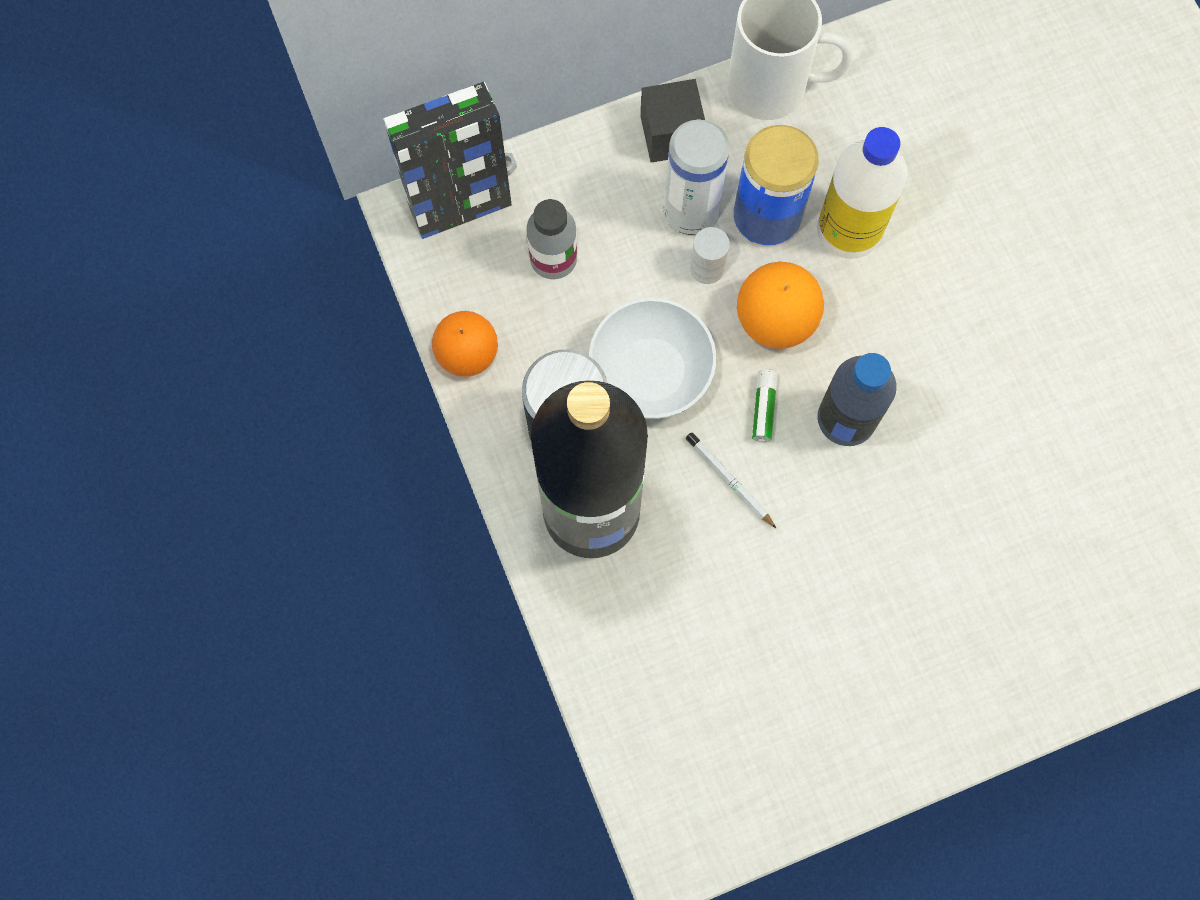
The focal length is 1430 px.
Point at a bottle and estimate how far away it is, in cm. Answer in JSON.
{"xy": [857, 399], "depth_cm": 121.4}
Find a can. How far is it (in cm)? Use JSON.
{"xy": [695, 176], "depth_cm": 125.3}
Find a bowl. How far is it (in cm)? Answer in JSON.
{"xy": [656, 355], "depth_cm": 133.3}
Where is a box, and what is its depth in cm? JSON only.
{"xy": [451, 159], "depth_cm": 125.3}
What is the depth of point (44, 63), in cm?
215.4
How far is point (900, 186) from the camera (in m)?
1.252
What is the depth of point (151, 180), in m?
2.098
